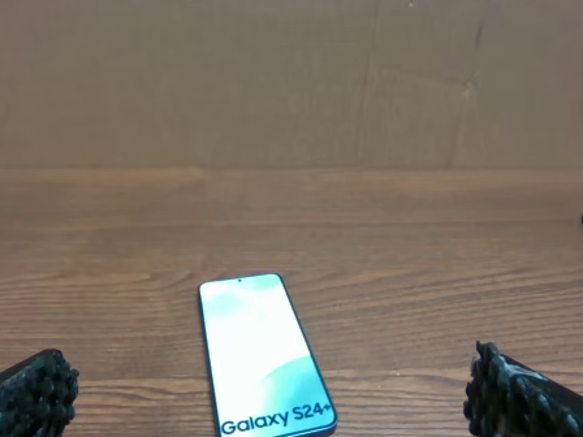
Input: I want to know how far the spot at column 389, row 73 is from the camera.
Output: 0.582 m
Input: Quick one: depth of the spot at column 219, row 301?
Output: 0.352 m
Input: How far off is the spot at column 562, row 360 from the spot at column 219, row 301?
Output: 0.271 m
Input: What distance is there between the spot at column 35, row 184 and the spot at column 121, row 419?
Output: 0.406 m
Input: Estimate the distance from the camera to the spot at column 562, row 360.
Output: 0.326 m
Input: Depth comparison between the spot at column 467, row 135 and the spot at column 121, row 419: which is farther?
Output: the spot at column 467, row 135
